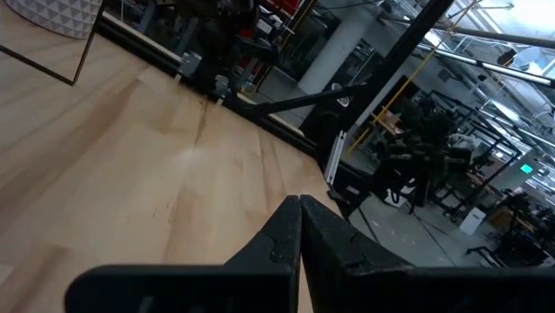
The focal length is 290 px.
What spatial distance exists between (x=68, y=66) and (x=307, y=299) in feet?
1.536

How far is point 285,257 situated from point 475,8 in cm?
516.8

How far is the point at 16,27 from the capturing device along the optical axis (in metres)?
0.429

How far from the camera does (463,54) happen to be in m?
4.440

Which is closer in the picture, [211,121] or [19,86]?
[19,86]

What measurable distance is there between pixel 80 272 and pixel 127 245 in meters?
0.042

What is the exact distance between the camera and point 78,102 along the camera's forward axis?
36.9 centimetres

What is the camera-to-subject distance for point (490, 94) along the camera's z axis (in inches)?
174.86

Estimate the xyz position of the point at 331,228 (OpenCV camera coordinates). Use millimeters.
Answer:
(14, 19, 76)

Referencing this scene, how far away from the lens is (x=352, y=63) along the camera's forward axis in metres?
5.061

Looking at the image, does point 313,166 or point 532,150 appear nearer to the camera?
point 313,166

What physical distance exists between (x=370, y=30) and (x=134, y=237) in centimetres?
538.7

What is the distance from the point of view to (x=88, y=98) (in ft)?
1.281

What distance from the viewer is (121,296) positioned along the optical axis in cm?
3.4

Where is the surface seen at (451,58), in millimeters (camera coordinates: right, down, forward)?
(2689, -1522, 4486)

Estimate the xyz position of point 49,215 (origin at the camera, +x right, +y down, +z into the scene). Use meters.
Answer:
(-0.177, 0.046, 0.222)

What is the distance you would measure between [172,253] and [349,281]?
0.245 m

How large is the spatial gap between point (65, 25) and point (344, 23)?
16.488ft

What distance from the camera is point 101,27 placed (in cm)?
60.8

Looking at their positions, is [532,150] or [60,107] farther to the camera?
[532,150]

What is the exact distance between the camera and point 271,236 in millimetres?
72

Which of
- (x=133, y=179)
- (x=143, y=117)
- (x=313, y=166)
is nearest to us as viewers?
(x=133, y=179)

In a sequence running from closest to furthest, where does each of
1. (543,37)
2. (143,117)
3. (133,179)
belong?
(133,179) → (143,117) → (543,37)
